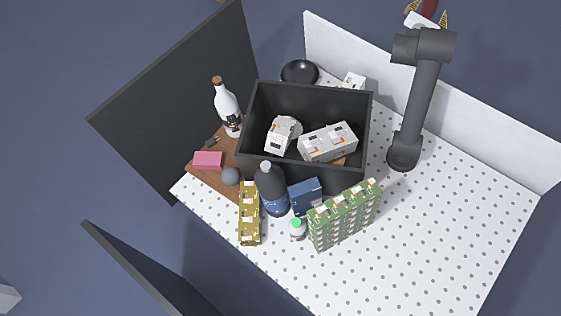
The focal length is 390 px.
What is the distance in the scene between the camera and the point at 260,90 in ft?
4.479

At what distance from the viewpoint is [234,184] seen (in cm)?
137.7

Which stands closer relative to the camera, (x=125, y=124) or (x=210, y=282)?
(x=125, y=124)

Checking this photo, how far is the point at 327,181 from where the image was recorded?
1.239 m

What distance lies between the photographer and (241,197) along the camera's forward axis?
51.42 inches

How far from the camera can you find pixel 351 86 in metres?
1.315

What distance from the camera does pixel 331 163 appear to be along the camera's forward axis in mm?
1358

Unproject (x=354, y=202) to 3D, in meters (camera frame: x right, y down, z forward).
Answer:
(0.198, 0.119, 1.039)

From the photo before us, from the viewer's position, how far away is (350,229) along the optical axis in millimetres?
1197

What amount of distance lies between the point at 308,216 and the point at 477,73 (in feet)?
6.198

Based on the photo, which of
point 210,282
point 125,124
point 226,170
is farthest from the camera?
point 210,282

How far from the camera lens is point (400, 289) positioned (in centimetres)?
118.2

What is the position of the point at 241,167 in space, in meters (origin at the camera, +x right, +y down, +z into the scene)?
(-0.124, 0.031, 1.275)

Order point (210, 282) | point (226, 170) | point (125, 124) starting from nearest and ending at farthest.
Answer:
point (226, 170)
point (125, 124)
point (210, 282)

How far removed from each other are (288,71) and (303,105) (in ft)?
0.872

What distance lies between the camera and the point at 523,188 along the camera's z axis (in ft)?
4.199

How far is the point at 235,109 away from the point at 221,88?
110 millimetres

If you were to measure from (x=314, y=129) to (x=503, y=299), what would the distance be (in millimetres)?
1225

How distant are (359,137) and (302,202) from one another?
0.380 m

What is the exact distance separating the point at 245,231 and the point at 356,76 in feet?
2.106

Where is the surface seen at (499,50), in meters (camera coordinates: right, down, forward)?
(1.427, -0.700, 2.426)
